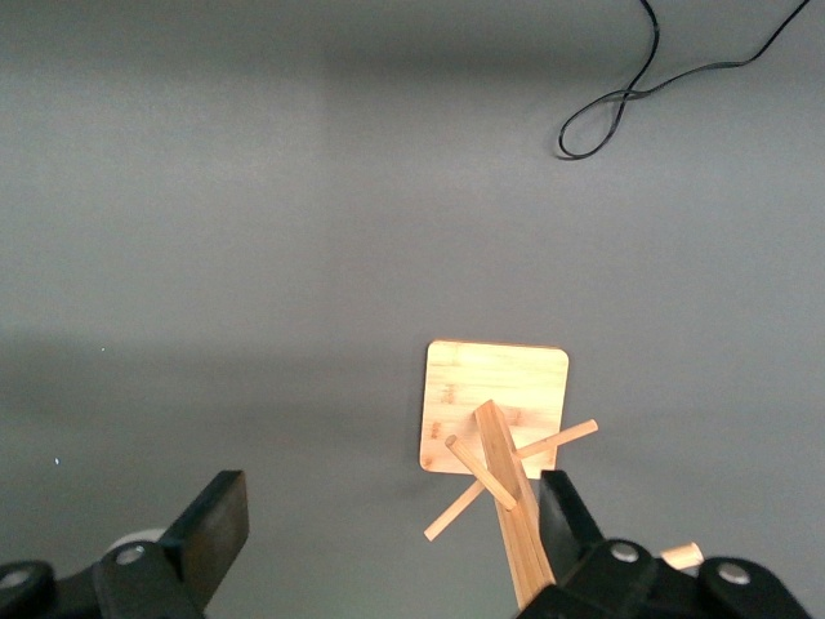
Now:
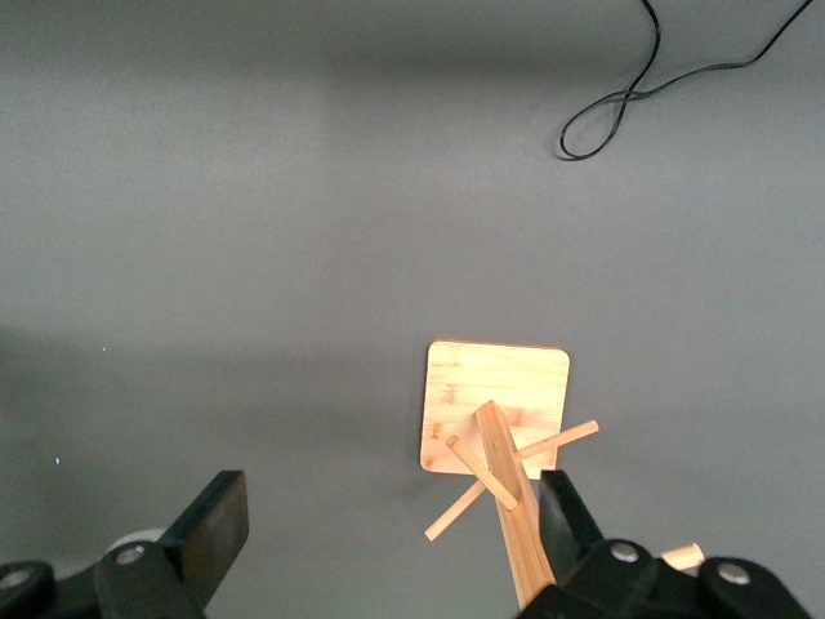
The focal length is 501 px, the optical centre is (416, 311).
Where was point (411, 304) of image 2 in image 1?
[410, 304]
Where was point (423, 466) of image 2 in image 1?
[422, 465]
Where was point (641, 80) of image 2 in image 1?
[640, 79]
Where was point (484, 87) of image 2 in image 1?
[482, 86]
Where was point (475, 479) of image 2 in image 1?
[474, 478]
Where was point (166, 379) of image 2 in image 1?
[165, 380]
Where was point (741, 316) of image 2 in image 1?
[741, 315]
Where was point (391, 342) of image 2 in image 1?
[390, 342]
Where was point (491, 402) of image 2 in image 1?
[491, 402]
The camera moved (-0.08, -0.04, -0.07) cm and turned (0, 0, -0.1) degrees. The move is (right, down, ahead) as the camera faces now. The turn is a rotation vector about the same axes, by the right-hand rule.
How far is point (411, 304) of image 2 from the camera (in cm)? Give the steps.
Match in image 1: (410, 304)
Lens distortion: small
With the camera's turn undone = (410, 304) rotated by (0, 0, 0.1) degrees = (410, 304)
Shift in x = 410 - 411 = -1 px, too small to triangulate
Depth by eye ≈ 56.5 cm
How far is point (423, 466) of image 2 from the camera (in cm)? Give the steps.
Match in image 1: (422, 465)
Lens distortion: small
With the camera's turn undone = (422, 465) rotated by (0, 0, 0.1) degrees = (422, 465)
Shift in x = 422 - 423 = -1 px, too small to triangulate
Depth by eye ≈ 59.1 cm
